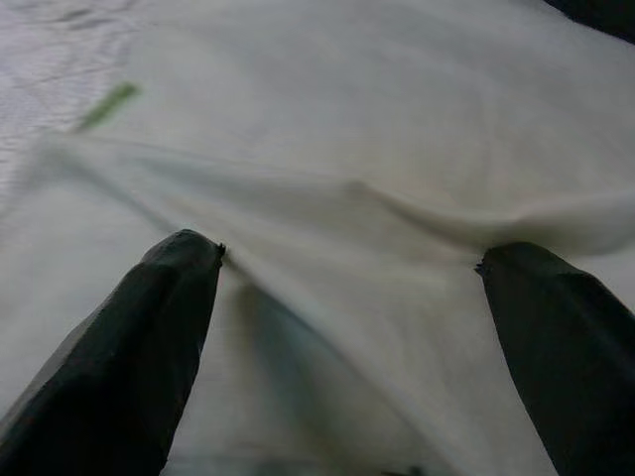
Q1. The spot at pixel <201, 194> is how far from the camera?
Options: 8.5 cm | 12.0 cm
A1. 12.0 cm

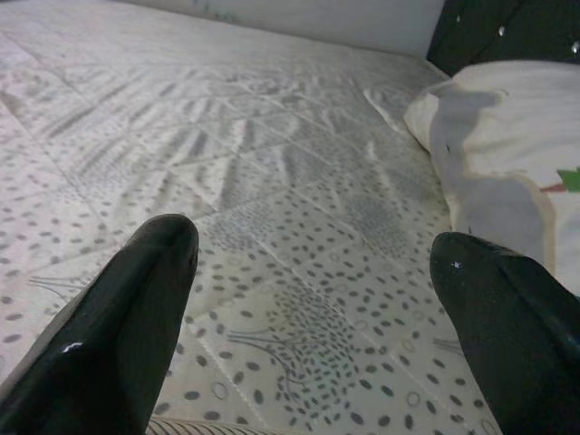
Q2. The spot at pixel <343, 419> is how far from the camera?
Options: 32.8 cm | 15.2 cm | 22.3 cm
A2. 22.3 cm

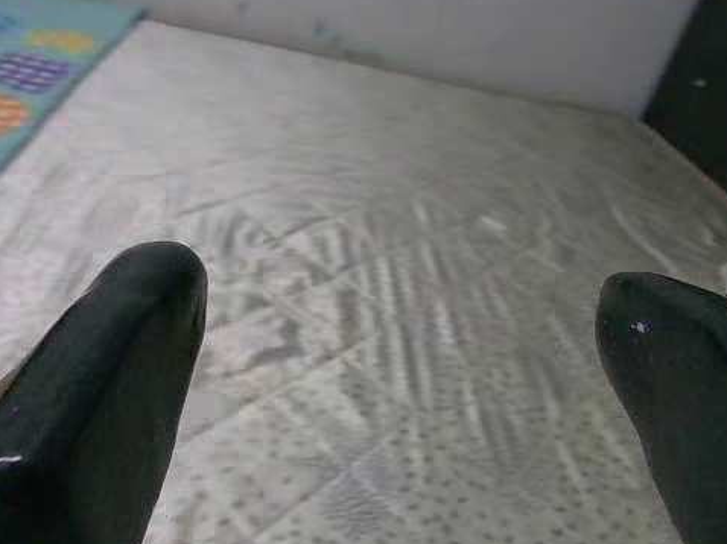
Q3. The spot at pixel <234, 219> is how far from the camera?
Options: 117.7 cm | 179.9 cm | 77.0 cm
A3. 77.0 cm

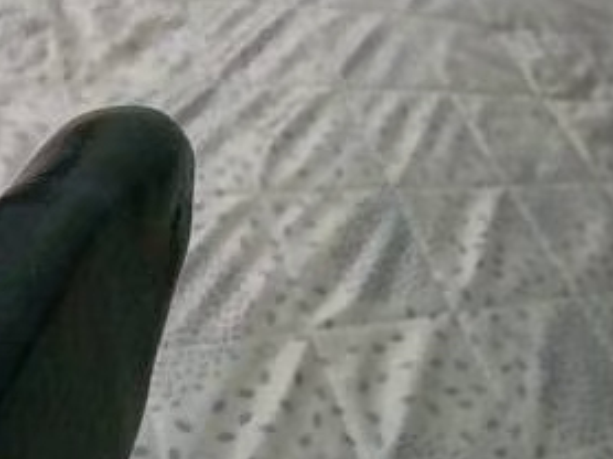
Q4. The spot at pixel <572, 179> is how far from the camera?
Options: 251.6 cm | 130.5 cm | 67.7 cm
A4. 67.7 cm

